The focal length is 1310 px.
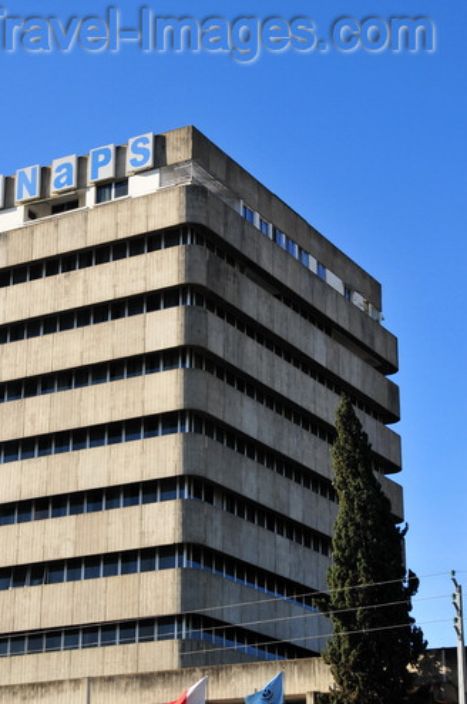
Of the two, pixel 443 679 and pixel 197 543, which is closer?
pixel 443 679

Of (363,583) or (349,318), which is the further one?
(349,318)

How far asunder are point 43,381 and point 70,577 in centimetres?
1005

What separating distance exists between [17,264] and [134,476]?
13.9 m

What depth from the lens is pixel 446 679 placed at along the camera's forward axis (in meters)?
37.5

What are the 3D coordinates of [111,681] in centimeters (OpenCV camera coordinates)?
(-409, 1107, 4380)

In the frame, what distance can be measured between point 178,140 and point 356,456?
100.0 ft

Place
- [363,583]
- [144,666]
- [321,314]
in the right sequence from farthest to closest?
[321,314] > [144,666] > [363,583]

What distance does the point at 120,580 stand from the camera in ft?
195

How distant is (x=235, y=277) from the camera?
6511cm

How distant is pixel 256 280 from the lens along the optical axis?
69.4 meters

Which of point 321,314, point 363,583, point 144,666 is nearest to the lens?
point 363,583

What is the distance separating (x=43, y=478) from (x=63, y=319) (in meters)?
8.11

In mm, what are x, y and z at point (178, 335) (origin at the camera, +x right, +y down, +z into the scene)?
(-2563, -765, 61386)

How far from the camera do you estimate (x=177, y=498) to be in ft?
197

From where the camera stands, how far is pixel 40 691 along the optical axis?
45.6 m

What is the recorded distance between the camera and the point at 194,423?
202 ft

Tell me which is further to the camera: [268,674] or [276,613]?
[276,613]

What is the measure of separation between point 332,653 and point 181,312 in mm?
27439

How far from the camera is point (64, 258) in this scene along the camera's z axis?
6666 cm

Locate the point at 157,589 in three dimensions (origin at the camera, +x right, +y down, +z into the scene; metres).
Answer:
(-3.41, 10.60, 58.45)

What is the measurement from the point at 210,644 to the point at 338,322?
2355cm

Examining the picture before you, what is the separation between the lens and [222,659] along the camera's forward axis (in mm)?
58779
